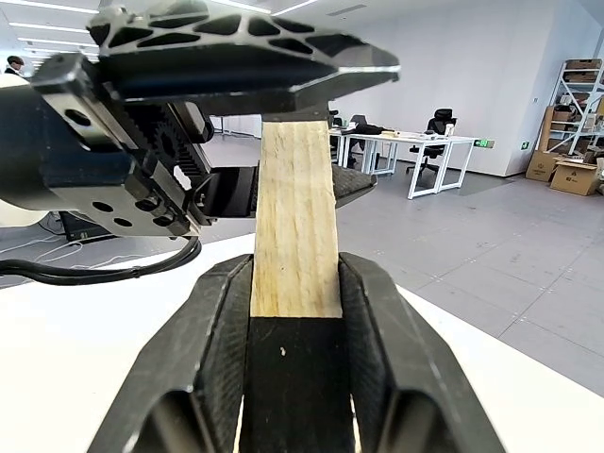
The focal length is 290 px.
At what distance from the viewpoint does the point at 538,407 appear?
323 mm

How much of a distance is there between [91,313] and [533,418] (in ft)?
1.987

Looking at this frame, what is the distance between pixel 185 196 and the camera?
14.2 centimetres

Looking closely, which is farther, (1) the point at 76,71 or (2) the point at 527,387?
(2) the point at 527,387

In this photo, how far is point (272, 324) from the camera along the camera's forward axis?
8.1cm

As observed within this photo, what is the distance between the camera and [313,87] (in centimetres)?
8.4

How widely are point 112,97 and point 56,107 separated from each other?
0.61 inches

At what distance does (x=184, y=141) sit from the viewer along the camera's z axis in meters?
0.144

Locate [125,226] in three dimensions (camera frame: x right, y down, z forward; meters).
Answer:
(-0.077, -0.008, 0.128)

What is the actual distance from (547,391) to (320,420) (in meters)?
0.422

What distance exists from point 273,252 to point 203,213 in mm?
74

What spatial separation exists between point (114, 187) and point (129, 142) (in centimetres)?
1.7

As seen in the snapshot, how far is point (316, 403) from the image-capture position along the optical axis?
72 mm

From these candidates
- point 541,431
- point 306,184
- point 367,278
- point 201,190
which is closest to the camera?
point 367,278

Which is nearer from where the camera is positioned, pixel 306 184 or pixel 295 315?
pixel 295 315

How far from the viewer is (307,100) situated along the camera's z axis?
0.089 metres

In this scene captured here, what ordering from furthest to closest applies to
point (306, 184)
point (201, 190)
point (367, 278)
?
1. point (201, 190)
2. point (306, 184)
3. point (367, 278)

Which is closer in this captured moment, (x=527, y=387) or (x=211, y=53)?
(x=211, y=53)

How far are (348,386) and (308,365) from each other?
0.012 m

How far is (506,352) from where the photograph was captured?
39.8 centimetres

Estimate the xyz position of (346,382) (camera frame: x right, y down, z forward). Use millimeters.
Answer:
(13, 36, 75)

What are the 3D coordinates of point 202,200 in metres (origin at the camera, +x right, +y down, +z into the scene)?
(-0.051, -0.024, 0.153)

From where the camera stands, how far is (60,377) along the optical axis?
34.6 centimetres
